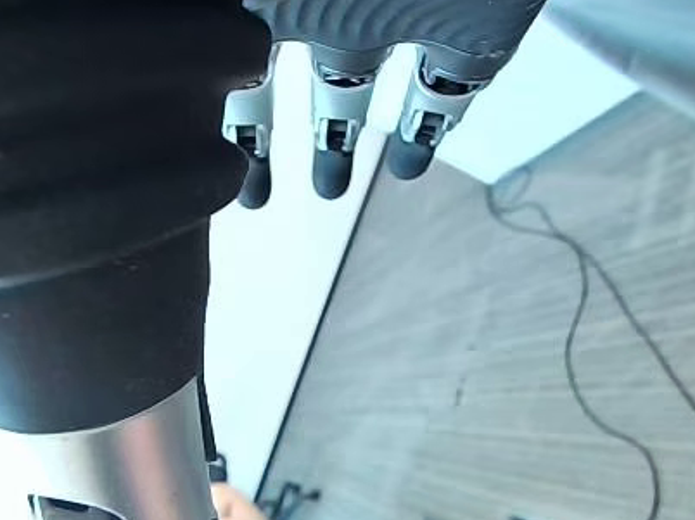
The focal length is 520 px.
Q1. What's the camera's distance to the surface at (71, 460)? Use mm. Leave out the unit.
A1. 58

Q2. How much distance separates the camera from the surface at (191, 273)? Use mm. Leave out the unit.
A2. 64

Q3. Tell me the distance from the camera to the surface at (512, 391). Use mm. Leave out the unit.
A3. 1370

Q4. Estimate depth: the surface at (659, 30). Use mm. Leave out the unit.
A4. 248

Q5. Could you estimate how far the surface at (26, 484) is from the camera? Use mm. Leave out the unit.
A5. 58

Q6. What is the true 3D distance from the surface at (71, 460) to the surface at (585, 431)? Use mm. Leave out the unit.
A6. 1203

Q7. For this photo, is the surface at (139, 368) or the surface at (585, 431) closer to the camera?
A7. surface at (139, 368)

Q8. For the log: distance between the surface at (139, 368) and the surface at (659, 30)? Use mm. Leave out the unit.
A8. 266

